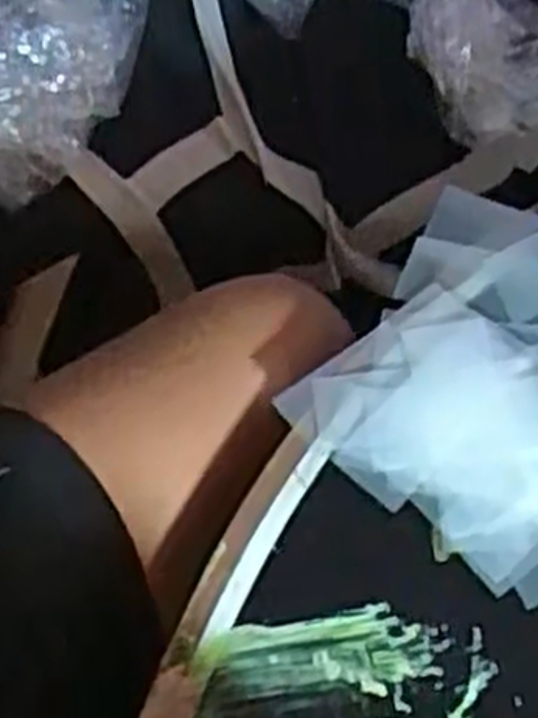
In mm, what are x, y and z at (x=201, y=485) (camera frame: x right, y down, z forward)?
(-30, 57, 516)

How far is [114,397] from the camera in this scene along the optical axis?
0.546 m

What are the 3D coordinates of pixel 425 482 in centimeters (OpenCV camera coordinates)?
(7.0, 5.5, 50.2)

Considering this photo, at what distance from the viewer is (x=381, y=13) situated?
3.260 ft

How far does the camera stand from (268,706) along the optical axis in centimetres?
45.6

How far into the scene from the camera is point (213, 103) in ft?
3.357

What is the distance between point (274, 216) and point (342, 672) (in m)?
0.560

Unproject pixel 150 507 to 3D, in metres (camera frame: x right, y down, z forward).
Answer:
(-0.052, 0.066, 0.512)

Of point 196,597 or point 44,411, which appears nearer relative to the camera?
point 196,597

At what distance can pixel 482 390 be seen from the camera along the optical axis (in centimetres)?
52.0

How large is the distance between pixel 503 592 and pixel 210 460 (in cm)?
14.4

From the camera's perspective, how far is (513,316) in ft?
1.767

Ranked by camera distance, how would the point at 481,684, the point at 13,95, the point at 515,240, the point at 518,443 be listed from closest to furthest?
the point at 481,684
the point at 518,443
the point at 515,240
the point at 13,95

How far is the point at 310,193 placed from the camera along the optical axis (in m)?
0.947

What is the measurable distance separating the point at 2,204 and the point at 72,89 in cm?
11.3

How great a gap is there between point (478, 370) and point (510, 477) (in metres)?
0.056

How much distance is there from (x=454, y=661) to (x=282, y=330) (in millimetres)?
193

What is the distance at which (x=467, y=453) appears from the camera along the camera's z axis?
0.505 meters

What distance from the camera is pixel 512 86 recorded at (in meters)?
0.952

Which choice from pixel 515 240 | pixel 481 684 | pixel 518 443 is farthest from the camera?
pixel 515 240

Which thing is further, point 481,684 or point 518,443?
point 518,443

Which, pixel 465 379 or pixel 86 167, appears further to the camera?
pixel 86 167
